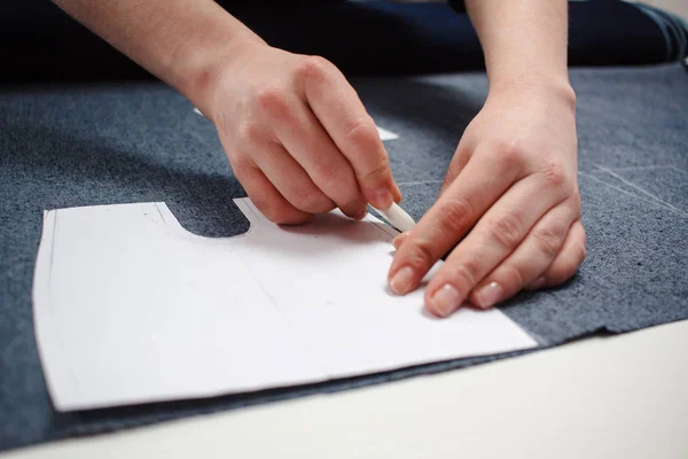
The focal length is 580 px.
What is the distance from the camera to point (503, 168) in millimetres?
463

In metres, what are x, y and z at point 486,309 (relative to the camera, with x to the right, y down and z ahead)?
(0.11, 0.06, 0.43)

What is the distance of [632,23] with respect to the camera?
1387 millimetres

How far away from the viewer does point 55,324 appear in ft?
1.19

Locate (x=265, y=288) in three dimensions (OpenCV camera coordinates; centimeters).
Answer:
(-6, 4, 43)

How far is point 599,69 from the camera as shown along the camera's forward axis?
1381mm

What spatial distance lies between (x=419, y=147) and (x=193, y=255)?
1.44ft

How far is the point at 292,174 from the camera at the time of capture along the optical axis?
1.62ft

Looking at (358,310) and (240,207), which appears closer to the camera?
(358,310)

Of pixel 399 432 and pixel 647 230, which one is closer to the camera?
pixel 399 432

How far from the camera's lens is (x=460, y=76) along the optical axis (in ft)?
4.18

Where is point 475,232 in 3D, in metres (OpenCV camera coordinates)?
(0.10, 0.00, 0.44)

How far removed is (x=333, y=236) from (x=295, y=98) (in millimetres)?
129

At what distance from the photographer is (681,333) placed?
1.40ft

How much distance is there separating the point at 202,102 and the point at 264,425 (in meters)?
0.36

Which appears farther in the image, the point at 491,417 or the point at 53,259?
the point at 53,259

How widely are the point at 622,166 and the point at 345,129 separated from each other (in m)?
0.50

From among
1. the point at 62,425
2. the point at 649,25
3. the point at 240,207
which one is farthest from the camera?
the point at 649,25

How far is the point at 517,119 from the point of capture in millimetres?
507

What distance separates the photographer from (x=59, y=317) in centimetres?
37

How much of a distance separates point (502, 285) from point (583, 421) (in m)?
0.11

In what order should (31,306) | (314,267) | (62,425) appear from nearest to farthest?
(62,425) < (31,306) < (314,267)

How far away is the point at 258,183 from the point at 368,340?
0.64 feet
